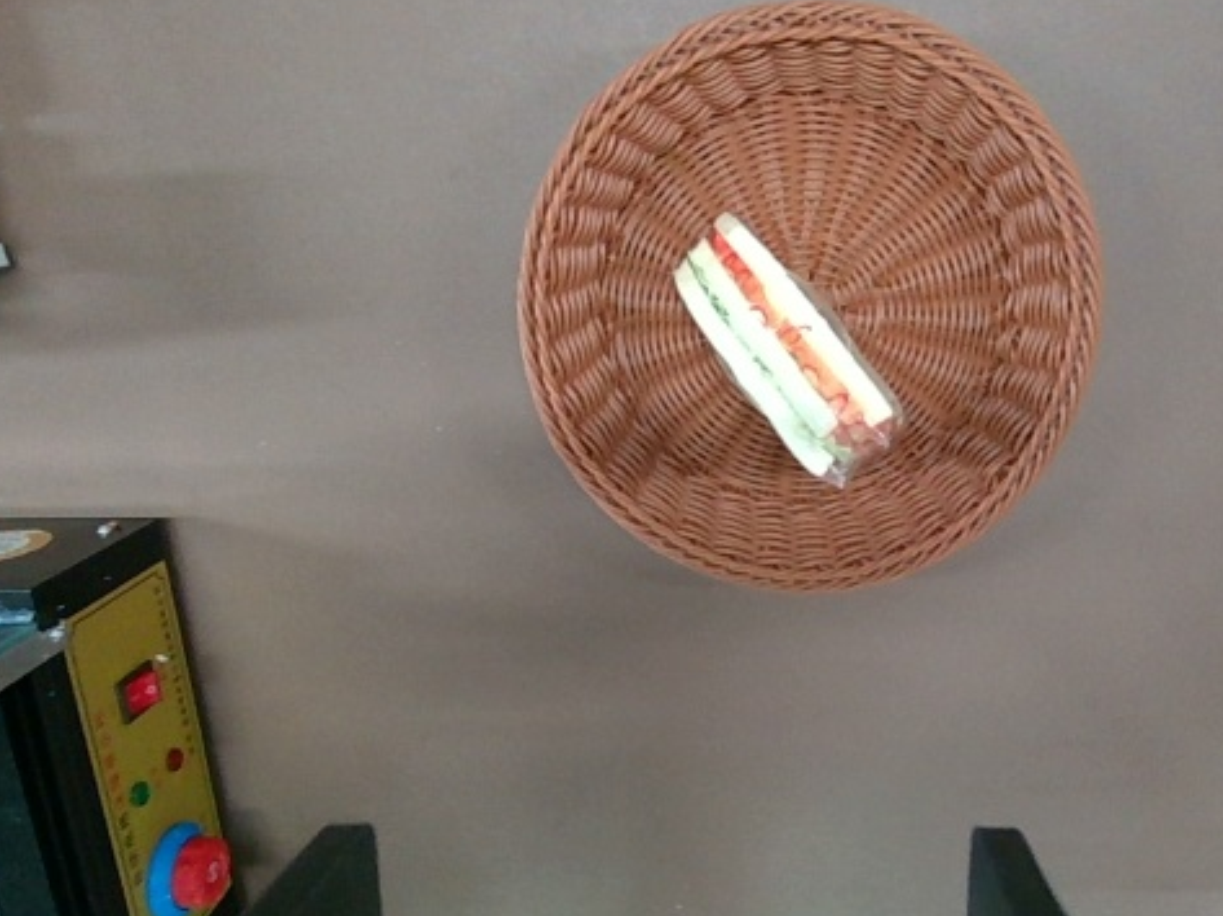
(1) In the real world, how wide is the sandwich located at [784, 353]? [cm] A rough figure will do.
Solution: About 5 centimeters
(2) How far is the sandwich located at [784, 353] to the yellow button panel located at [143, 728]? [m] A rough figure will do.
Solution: About 0.42 meters
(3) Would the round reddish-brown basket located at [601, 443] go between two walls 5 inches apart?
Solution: No
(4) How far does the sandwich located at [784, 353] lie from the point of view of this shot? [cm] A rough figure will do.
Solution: About 47 centimeters
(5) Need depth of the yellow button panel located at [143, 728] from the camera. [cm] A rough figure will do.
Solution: About 56 centimeters
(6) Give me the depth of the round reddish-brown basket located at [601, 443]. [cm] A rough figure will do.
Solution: About 54 centimeters
